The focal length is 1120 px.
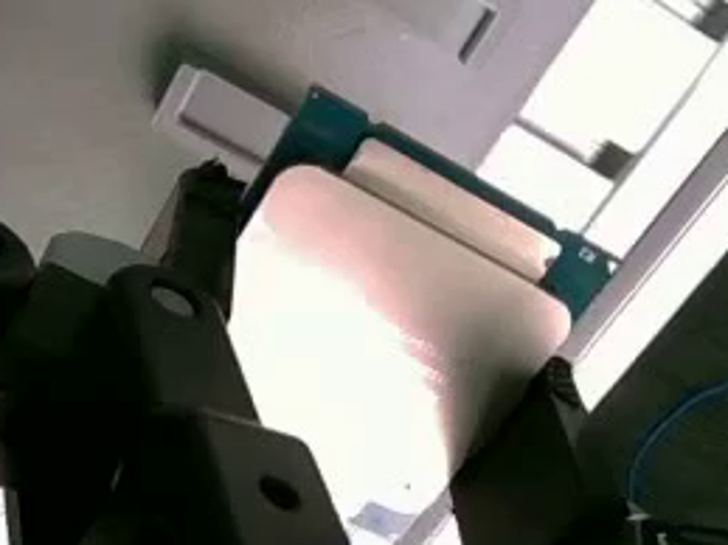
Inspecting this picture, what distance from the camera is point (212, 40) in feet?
0.842

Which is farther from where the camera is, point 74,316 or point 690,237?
point 690,237

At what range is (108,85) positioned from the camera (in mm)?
260

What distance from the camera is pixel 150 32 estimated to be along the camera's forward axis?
10.05 inches

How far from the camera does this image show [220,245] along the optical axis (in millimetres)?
135

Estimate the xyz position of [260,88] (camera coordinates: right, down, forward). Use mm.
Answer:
(-24, -42, 260)

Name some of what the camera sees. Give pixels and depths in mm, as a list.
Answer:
- cpu (406, 341): 146 mm

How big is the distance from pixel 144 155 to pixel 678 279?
141 mm

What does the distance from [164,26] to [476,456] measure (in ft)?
0.464

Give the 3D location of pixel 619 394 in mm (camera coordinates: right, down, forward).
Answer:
(280, 137, 1243)

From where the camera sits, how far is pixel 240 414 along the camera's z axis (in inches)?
3.93

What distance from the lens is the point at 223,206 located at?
0.142 metres

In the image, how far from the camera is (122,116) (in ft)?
0.863

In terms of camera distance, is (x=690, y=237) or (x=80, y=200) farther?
(x=690, y=237)

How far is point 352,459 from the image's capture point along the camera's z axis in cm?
15.1

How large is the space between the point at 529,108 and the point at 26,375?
0.628 ft

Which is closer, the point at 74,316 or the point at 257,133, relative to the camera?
the point at 74,316

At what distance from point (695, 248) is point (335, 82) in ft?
0.340
